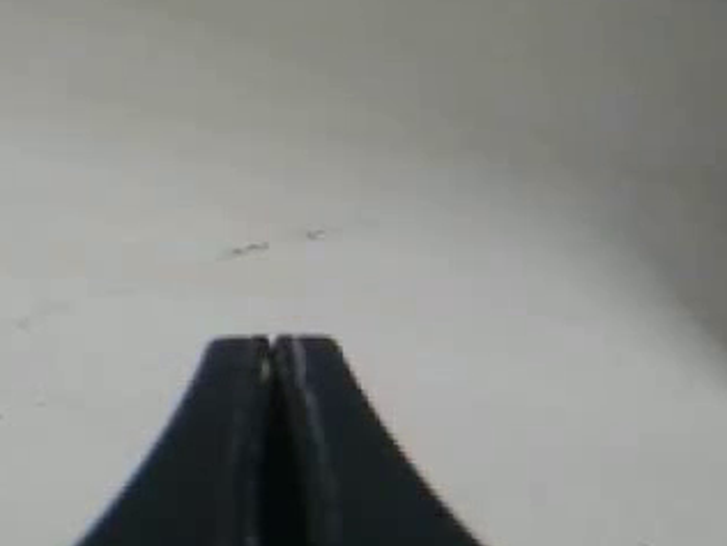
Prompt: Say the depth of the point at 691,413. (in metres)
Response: 0.370 m.

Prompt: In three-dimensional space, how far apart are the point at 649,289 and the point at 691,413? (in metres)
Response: 0.054 m.

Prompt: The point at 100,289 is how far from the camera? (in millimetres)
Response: 357 mm.

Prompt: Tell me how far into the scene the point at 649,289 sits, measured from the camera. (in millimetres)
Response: 409 mm.

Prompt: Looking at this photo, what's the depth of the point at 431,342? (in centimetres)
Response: 36.9 cm.

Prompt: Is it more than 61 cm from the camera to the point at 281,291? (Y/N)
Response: N.

